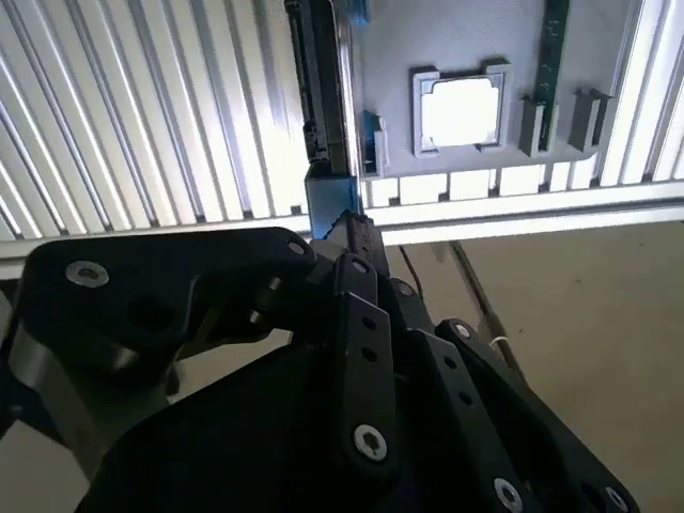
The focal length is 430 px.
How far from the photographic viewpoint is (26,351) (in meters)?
0.064

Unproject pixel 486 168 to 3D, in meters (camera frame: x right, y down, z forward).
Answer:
(0.109, -0.064, 0.314)

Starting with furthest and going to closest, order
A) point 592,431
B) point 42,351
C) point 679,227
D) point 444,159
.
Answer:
point 592,431, point 679,227, point 444,159, point 42,351

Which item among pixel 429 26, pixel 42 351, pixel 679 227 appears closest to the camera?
pixel 42 351

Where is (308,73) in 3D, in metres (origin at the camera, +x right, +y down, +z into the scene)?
(-0.011, -0.062, 0.146)

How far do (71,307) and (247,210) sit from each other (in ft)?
0.937

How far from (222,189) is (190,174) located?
0.088 feet

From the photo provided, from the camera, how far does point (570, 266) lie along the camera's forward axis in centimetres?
130.7

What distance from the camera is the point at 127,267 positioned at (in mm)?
78

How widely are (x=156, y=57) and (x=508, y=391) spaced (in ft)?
0.975

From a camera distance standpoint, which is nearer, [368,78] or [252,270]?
[252,270]

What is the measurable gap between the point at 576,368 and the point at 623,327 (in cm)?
22.0

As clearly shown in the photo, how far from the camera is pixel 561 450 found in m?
0.086

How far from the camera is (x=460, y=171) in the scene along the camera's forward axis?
1.038 feet

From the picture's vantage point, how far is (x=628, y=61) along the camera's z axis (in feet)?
0.928

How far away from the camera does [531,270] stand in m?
1.321

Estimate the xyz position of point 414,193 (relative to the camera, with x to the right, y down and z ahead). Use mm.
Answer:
(59, -47, 335)

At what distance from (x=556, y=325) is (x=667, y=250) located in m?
0.394

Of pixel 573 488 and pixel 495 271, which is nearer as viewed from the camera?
pixel 573 488

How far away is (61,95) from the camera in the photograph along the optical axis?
0.973 ft

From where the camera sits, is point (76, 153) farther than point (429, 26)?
Yes

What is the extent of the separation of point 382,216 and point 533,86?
0.142m

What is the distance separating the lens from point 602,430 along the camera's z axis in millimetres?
1669
